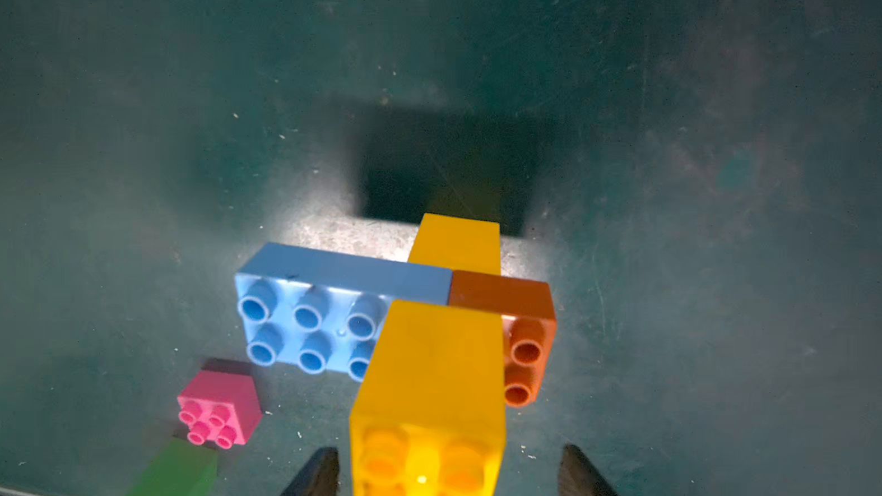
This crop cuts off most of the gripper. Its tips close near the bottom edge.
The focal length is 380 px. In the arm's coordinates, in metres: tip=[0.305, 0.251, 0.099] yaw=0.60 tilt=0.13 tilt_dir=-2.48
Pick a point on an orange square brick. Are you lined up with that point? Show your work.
Orange square brick: pixel (516, 299)
Going straight down, the gripper lands at: (436, 473)
Error right in the image ≈ 0.020 m
Error up in the image ≈ 0.029 m
Image right, in the arm's axes = (cos(yaw), sin(yaw)) = (cos(0.60), sin(0.60)) = (0.825, 0.565)
Image up, in the arm's axes = (-sin(yaw), cos(yaw)) = (-0.565, 0.825)
Move = error right * image right + error up * image up = 0.020 * (0.825, 0.565) + 0.029 * (-0.565, 0.825) = (0.000, 0.035) m
New position = tip + move = (0.305, 0.251) + (0.000, 0.035) = (0.305, 0.286) m
Distance to move = sqrt(0.000^2 + 0.035^2) = 0.035 m
Lined up (within 0.02 m)? 0.035 >= 0.02, so no
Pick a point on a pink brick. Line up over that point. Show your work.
Pink brick: pixel (217, 401)
Going straight down, the gripper lands at: (436, 473)
Error right in the image ≈ -0.127 m
Error up in the image ≈ -0.067 m (measured parallel to the ground, though from here the point appears above the landing spot)
Image right, in the arm's axes = (cos(yaw), sin(yaw)) = (cos(0.60), sin(0.60)) = (0.825, 0.565)
Image up, in the arm's axes = (-sin(yaw), cos(yaw)) = (-0.565, 0.825)
Move = error right * image right + error up * image up = -0.127 * (0.825, 0.565) + (-0.067) * (-0.565, 0.825) = (-0.067, -0.127) m
New position = tip + move = (0.305, 0.251) + (-0.067, -0.127) = (0.238, 0.124) m
Distance to move = sqrt((-0.067)^2 + (-0.127)^2) = 0.144 m
Lined up before moving (within 0.02 m)? 0.144 >= 0.02, so no
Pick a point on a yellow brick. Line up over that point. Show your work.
Yellow brick: pixel (426, 415)
Going straight down, the gripper lands at: (436, 473)
Error right in the image ≈ -0.001 m
Error up in the image ≈ 0.026 m
Image right, in the arm's axes = (cos(yaw), sin(yaw)) = (cos(0.60), sin(0.60)) = (0.825, 0.565)
Image up, in the arm's axes = (-sin(yaw), cos(yaw)) = (-0.565, 0.825)
Move = error right * image right + error up * image up = -0.001 * (0.825, 0.565) + 0.026 * (-0.565, 0.825) = (-0.016, 0.021) m
New position = tip + move = (0.305, 0.251) + (-0.016, 0.021) = (0.289, 0.272) m
Distance to move = sqrt((-0.016)^2 + 0.021^2) = 0.026 m
Lined up before moving (within 0.02 m)? 0.026 >= 0.02, so no
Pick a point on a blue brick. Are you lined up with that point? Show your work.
Blue brick: pixel (314, 299)
Going straight down, the gripper lands at: (436, 473)
Error right in the image ≈ -0.038 m
Error up in the image ≈ 0.030 m
Image right, in the arm's axes = (cos(yaw), sin(yaw)) = (cos(0.60), sin(0.60)) = (0.825, 0.565)
Image up, in the arm's axes = (-sin(yaw), cos(yaw)) = (-0.565, 0.825)
Move = error right * image right + error up * image up = -0.038 * (0.825, 0.565) + 0.030 * (-0.565, 0.825) = (-0.048, 0.003) m
New position = tip + move = (0.305, 0.251) + (-0.048, 0.003) = (0.257, 0.254) m
Distance to move = sqrt((-0.048)^2 + 0.003^2) = 0.048 m
Lined up (within 0.02 m)? 0.048 >= 0.02, so no
